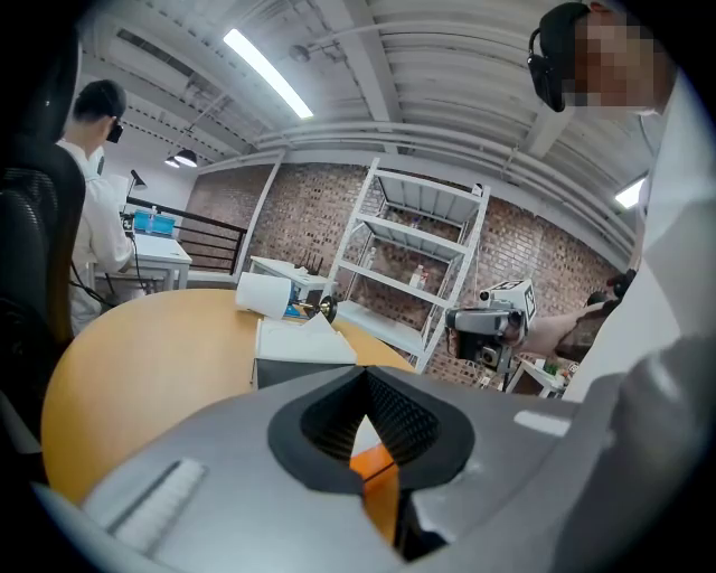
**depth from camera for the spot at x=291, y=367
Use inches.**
13.6in.

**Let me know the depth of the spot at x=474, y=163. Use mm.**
1571mm.

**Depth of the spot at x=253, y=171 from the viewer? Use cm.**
279.6cm.

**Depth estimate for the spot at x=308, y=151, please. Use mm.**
2409mm.

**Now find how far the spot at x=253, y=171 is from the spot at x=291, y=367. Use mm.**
4079mm.

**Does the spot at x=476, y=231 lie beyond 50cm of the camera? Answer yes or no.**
Yes.

